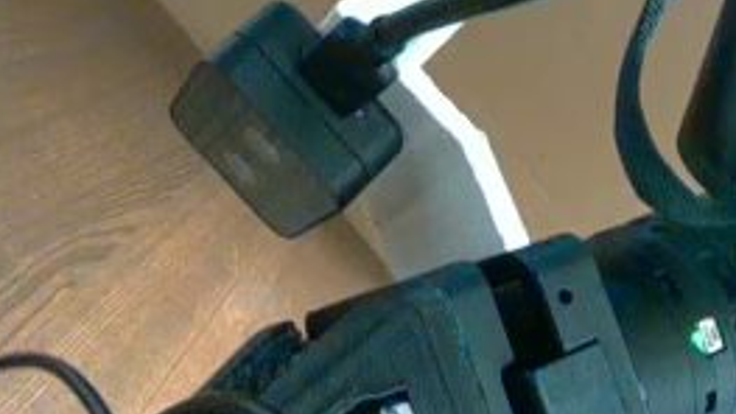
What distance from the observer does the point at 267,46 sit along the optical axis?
0.180 meters

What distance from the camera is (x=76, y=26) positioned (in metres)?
0.711

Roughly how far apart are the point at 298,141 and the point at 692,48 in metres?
0.740

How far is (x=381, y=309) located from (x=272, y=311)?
0.524m

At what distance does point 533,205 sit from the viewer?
2.982 feet

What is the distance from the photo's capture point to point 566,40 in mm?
861

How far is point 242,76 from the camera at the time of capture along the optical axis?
17.9 centimetres

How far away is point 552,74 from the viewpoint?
871 millimetres

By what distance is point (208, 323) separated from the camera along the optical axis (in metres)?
0.582

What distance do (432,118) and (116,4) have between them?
0.678m

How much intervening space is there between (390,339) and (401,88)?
6.2 centimetres

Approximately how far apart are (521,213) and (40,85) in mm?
488

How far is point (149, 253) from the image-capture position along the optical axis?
579 millimetres

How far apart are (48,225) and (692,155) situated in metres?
0.398

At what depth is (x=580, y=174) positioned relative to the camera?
0.893m

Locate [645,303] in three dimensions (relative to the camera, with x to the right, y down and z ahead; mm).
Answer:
(57, 20, 184)

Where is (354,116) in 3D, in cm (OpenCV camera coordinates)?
(-0.3, -1.8, 18.2)

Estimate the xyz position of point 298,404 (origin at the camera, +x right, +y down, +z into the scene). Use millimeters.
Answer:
(-11, 32, 146)
